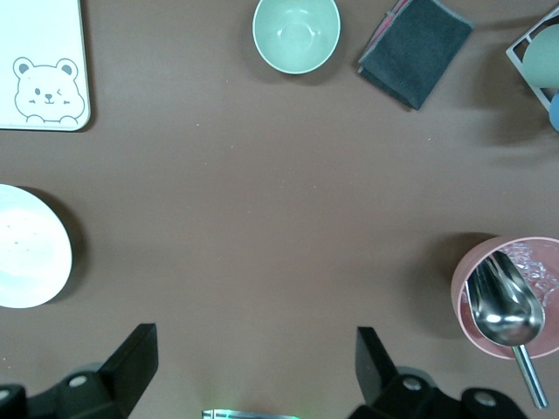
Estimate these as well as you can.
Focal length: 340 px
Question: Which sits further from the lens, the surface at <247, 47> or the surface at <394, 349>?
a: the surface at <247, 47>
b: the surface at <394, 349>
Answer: b

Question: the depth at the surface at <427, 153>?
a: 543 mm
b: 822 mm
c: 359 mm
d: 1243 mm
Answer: a

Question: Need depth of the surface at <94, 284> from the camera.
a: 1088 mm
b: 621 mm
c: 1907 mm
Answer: b

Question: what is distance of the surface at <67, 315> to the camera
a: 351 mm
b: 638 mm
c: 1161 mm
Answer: b

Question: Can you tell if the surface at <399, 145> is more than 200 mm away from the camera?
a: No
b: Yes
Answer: b

